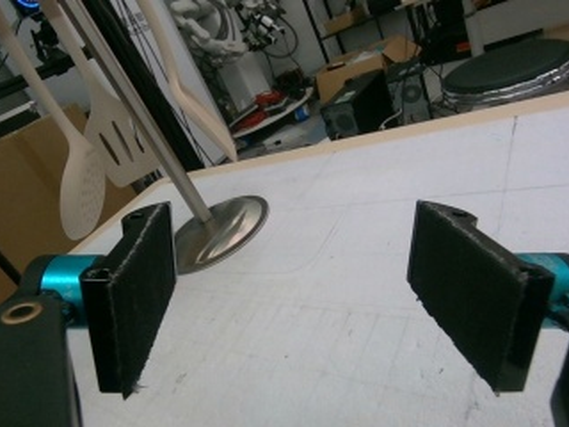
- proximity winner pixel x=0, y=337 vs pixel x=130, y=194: pixel x=0, y=337
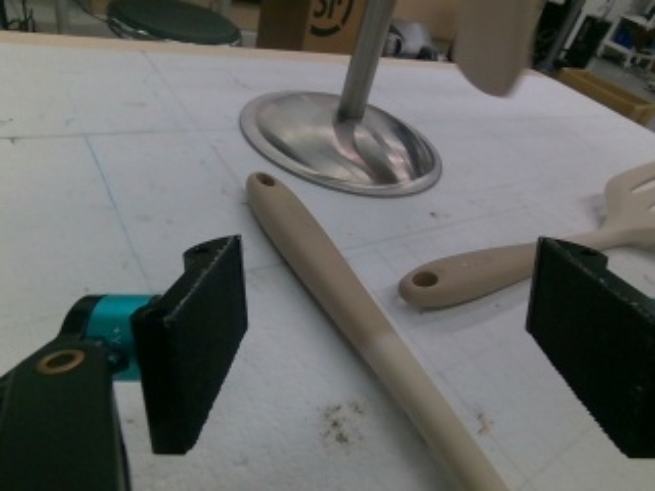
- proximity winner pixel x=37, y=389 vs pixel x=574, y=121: pixel x=37, y=389
